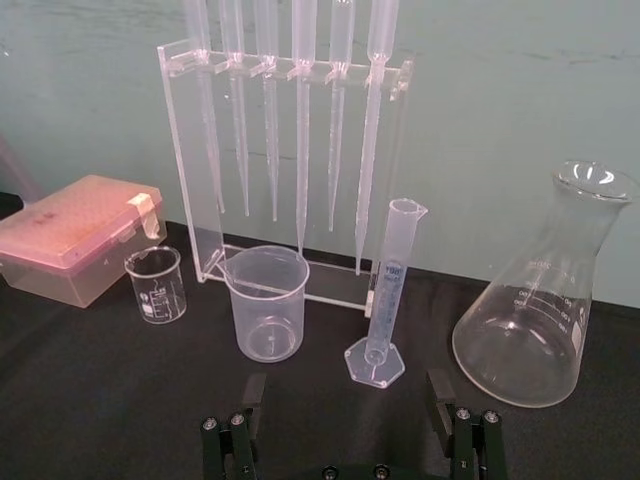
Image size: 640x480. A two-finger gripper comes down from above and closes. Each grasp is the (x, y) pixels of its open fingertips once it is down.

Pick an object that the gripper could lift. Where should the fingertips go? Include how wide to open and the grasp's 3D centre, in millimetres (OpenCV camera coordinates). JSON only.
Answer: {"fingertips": [[210, 304], [323, 296]], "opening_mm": 79, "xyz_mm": [-39, 38, 277]}

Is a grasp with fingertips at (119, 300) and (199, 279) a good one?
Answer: No

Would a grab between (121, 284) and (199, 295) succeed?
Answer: Yes

